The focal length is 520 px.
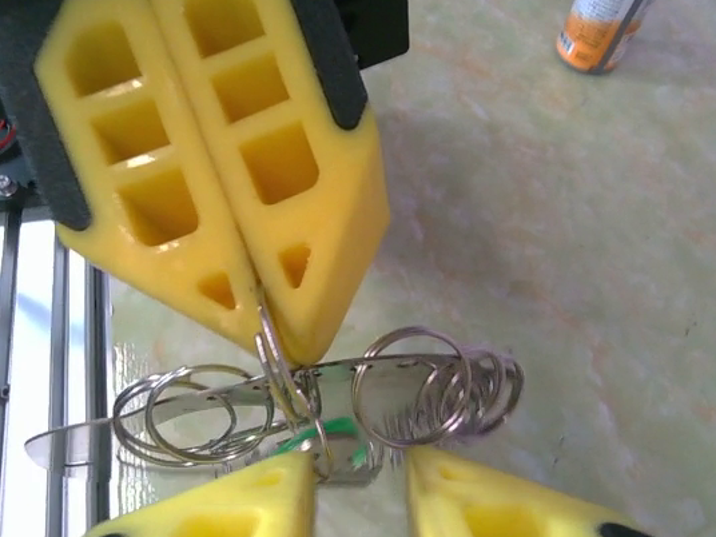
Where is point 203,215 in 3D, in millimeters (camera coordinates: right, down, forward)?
(-23, -8, 76)

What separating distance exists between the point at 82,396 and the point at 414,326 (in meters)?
0.185

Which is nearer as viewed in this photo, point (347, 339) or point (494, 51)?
point (347, 339)

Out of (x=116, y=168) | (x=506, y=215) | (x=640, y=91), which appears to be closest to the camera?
(x=116, y=168)

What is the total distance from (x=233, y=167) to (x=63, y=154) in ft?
0.084

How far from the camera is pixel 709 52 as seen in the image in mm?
446

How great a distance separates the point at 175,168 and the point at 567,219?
1.051ft

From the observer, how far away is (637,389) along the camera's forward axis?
0.293 metres

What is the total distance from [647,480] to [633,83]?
0.309 metres

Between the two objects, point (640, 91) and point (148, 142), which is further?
point (640, 91)

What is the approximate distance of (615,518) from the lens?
66 mm

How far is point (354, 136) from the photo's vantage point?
0.077 meters

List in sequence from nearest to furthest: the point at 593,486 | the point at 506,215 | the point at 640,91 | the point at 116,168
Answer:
the point at 116,168, the point at 593,486, the point at 506,215, the point at 640,91

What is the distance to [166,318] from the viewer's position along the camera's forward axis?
11.64 inches

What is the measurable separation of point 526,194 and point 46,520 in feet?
1.100

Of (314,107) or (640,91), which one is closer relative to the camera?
(314,107)

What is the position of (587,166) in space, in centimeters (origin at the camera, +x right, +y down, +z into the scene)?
(16.4, -7.3, 37.3)

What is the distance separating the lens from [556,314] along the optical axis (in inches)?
12.32

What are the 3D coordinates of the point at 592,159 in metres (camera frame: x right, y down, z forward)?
(0.169, -0.079, 0.376)

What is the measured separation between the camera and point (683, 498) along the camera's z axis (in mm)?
266

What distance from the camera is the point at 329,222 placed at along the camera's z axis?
7.7 centimetres

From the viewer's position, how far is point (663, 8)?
1.554 feet

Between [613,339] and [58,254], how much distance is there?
33.8 cm
